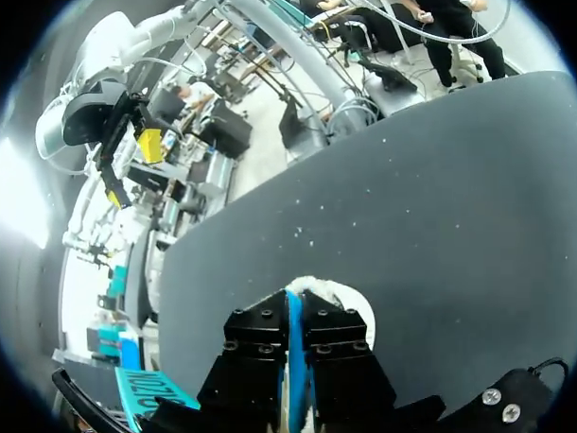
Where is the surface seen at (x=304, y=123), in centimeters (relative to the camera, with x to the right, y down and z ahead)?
(8.4, -52.1, 103.3)

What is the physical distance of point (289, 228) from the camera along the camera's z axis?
0.774 feet

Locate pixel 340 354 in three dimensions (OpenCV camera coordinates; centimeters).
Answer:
(2.0, 5.5, 6.4)

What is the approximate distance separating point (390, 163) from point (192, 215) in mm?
2424

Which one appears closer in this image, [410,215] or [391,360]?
[391,360]

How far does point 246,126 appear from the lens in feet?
7.202

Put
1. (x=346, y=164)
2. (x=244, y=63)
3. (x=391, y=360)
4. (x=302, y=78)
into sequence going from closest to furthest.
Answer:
(x=391, y=360) < (x=346, y=164) < (x=302, y=78) < (x=244, y=63)

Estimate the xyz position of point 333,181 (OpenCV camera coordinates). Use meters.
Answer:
(0.050, -0.039, 0.218)

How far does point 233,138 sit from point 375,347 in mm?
2149

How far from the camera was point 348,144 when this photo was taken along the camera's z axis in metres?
0.224

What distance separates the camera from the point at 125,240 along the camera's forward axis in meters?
3.332

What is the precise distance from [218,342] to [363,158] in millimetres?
320

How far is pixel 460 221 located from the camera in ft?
0.382

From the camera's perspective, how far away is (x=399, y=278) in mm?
137

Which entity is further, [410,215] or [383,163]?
[383,163]

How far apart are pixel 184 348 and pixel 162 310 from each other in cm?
21.5

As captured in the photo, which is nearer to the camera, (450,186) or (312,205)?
(450,186)

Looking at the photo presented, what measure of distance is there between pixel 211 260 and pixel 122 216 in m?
4.605

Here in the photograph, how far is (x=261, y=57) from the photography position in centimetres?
90.7

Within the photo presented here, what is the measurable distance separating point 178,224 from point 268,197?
299.9 centimetres

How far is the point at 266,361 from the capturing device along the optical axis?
6.1cm

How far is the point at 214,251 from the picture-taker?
0.339 m

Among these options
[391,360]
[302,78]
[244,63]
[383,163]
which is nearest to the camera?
[391,360]
